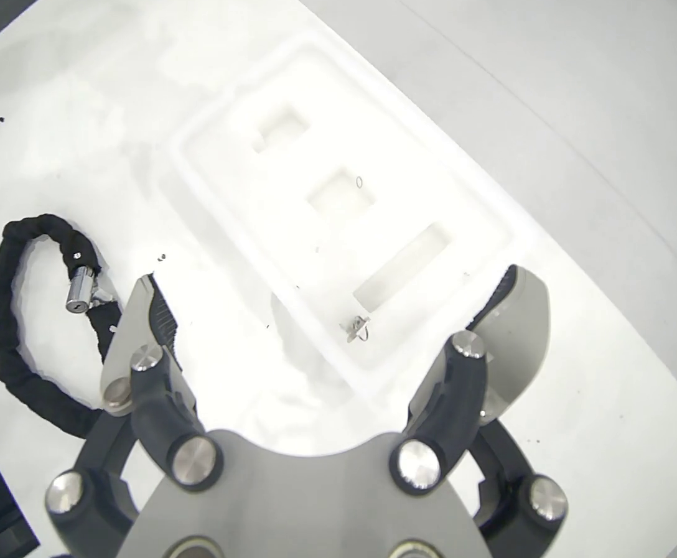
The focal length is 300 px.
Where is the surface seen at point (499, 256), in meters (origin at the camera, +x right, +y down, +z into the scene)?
(0.135, -0.019, 0.256)

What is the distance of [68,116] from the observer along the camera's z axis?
30.9 cm

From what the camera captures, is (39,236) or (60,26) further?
(60,26)

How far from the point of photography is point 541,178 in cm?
29.8

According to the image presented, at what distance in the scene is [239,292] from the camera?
0.954ft

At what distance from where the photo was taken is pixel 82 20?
1.057 feet

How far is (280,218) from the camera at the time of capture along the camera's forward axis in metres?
0.264

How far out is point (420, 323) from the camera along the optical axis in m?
0.254

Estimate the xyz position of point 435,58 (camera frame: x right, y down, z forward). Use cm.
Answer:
(11.2, -25.2, 32.0)

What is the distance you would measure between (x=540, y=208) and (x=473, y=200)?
3.49 inches

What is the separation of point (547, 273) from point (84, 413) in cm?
46.9

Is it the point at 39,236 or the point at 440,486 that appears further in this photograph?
the point at 39,236

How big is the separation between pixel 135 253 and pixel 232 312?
0.123 m

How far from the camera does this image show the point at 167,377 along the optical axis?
0.081 meters

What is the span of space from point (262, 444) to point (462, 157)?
1.046 ft

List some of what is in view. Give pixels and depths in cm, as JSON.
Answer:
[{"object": "key", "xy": [358, 329], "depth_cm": 25.5}, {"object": "cylinder", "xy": [79, 292], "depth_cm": 25.3}, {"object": "foam tray", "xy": [476, 215], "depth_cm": 26.0}]

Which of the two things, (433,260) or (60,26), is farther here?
(60,26)

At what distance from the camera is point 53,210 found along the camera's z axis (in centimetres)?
29.9
